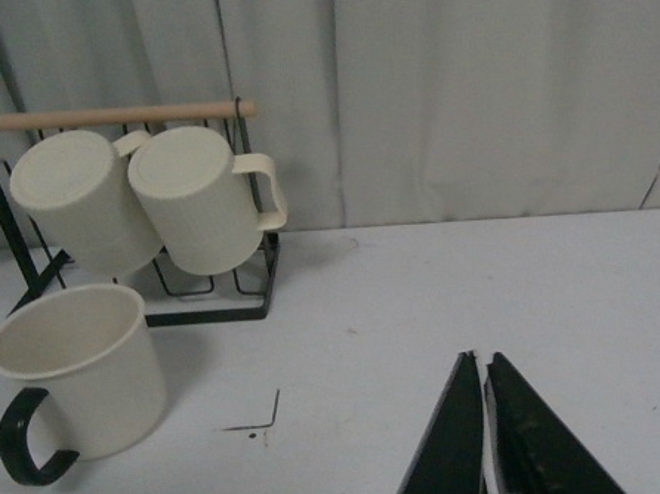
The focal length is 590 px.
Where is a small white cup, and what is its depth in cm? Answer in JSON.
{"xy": [68, 181], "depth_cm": 42.4}
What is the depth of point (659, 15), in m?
0.521
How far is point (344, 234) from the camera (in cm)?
65.4
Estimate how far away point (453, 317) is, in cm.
52.9
